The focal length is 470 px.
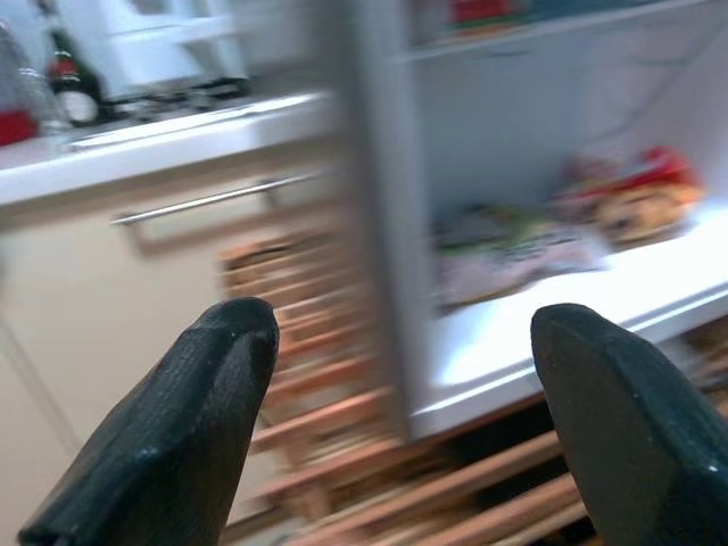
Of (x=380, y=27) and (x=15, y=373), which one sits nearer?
(x=380, y=27)

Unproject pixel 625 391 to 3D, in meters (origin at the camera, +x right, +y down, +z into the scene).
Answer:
(0.037, 0.017, 0.067)

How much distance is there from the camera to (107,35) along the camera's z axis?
869 mm

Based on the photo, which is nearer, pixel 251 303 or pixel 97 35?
pixel 251 303

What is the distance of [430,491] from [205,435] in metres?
0.250

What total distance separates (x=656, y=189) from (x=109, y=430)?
0.489 m

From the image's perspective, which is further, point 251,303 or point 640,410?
point 251,303

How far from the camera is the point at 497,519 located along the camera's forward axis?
10.37 inches

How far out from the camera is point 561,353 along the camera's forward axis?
0.089 meters

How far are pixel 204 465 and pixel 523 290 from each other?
33.0cm

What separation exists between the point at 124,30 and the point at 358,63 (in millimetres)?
901

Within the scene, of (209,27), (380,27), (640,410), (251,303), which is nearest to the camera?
(640,410)

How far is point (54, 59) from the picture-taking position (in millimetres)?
795

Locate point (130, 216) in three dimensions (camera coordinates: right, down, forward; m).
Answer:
(-0.292, -0.071, 0.558)

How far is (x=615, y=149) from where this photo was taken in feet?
1.599

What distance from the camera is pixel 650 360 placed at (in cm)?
7.0

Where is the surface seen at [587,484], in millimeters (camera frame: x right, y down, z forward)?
(38, 37, 81)

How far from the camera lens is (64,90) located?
0.806 m

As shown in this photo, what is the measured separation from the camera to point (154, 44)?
892 mm

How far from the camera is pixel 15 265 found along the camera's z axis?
540 mm

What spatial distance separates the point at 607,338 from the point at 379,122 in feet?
0.522

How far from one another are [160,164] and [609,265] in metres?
0.497

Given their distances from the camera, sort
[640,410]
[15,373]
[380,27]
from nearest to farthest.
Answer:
[640,410], [380,27], [15,373]
